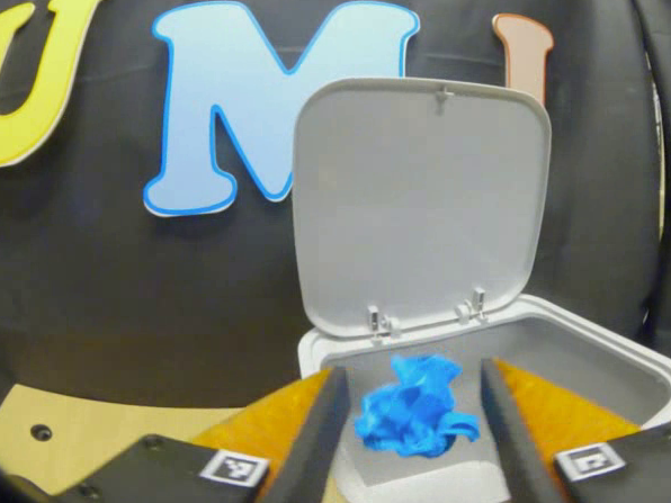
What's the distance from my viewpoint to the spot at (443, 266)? 0.288 m.
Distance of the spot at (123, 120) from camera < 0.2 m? No.
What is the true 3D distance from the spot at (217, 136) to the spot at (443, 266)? 0.322 m.
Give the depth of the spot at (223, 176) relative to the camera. 0.429 m.
